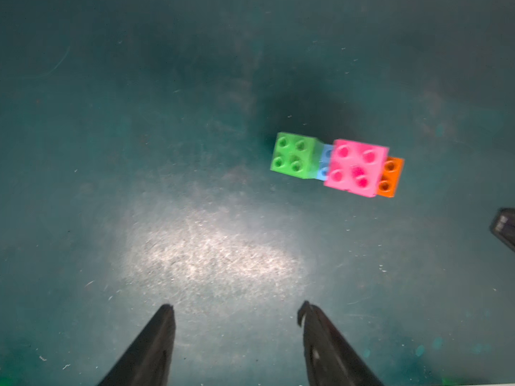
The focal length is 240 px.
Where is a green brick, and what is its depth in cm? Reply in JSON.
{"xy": [297, 154], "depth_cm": 19.3}
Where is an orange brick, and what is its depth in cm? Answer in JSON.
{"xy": [394, 163], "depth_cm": 19.7}
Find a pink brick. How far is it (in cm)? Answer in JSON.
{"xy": [356, 165], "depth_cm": 17.1}
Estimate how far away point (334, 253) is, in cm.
28.0
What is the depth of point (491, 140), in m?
0.290
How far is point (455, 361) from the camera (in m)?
0.340
